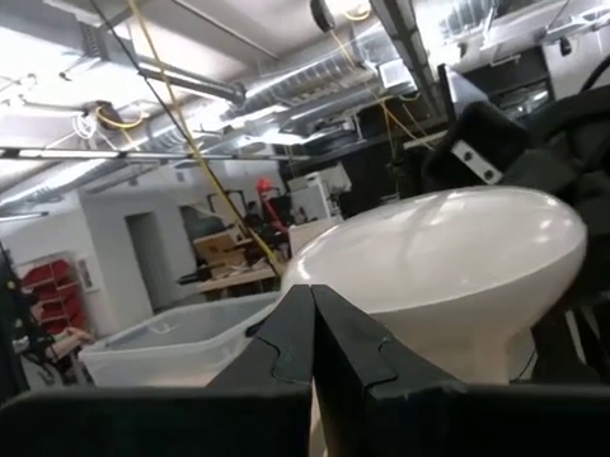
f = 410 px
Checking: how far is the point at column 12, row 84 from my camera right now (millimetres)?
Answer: Looks like 2734 mm.
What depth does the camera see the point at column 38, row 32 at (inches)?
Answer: It's roughly 87.2 in from the lens.
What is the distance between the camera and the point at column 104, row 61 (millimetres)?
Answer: Somewhere near 2630 mm.
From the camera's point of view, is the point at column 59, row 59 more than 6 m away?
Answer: no
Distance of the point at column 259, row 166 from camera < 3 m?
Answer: no
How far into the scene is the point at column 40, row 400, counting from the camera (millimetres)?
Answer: I'd say 33 mm.
